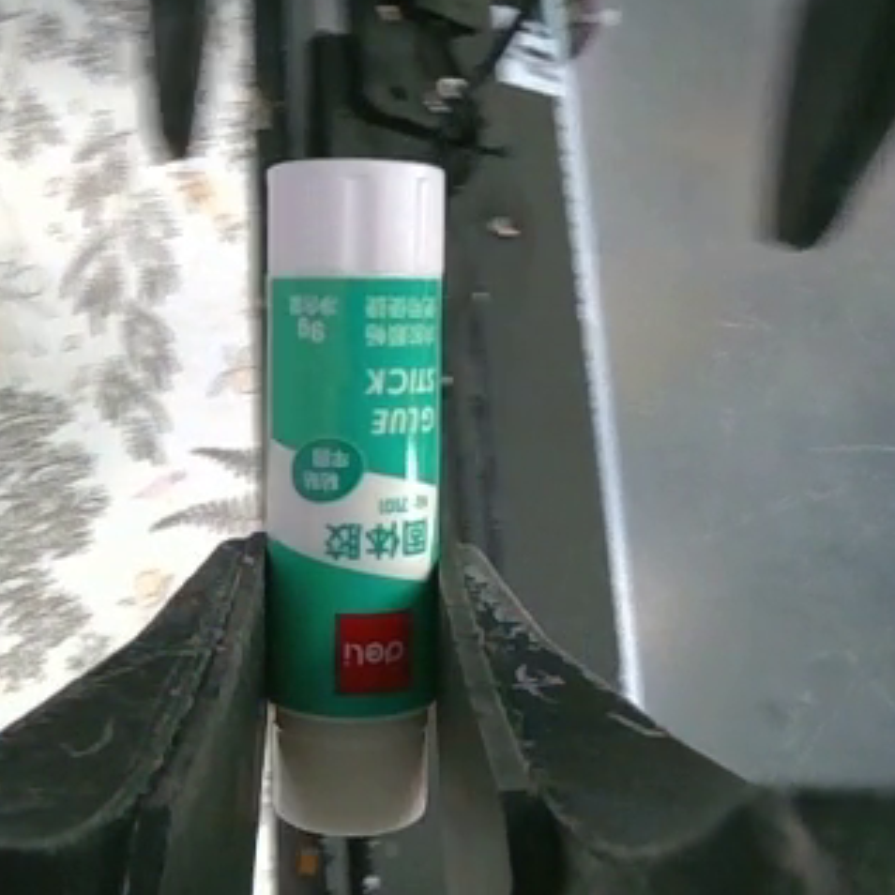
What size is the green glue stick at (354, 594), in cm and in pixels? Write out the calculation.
Actual size ≈ 7.3 cm
Edge pixels: (354, 161), (354, 834)
Size in the image = 834 - 161 = 673 px
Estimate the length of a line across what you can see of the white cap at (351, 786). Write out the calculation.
Actual size ≈ 1.3 cm
Edge pixels: (351, 721), (351, 837)
Size in the image = 837 - 721 = 116 px
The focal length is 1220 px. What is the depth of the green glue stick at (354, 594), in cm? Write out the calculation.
Depth = focal length × actual size / size in the image = 1220 × 7.3 / 673 = 13.2 cm
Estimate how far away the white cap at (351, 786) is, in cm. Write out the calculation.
Depth = focal length × actual size / size in the image = 1220 × 1.3 / 116 = 13.7 cm
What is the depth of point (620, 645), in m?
0.45
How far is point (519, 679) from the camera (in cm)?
9.8
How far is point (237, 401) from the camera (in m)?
0.38
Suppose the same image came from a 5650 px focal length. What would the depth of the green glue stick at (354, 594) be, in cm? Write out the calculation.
Depth = focal length × actual size / size in the image = 5650 × 7.3 / 673 = 61.3 cm
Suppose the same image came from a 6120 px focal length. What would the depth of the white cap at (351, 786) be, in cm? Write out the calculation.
Depth = focal length × actual size / size in the image = 6120 × 1.3 / 116 = 68.6 cm
